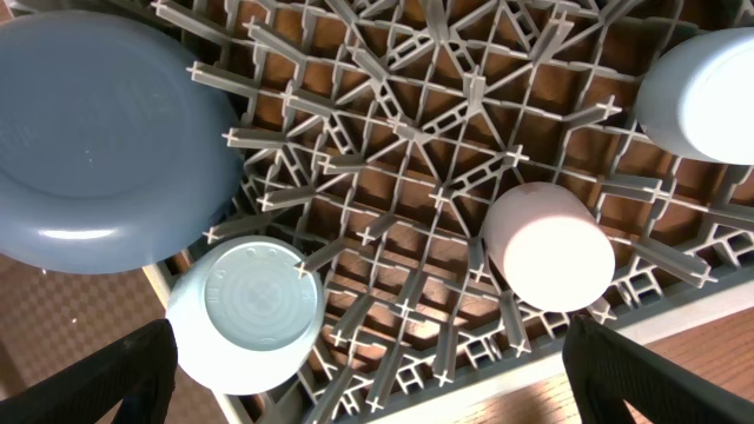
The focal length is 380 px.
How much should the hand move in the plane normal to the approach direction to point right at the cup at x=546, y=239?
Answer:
0.093 m right; 0.030 m down
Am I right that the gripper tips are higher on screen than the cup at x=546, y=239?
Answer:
no
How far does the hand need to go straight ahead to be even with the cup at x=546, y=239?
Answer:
0.111 m
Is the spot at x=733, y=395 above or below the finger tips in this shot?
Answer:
below
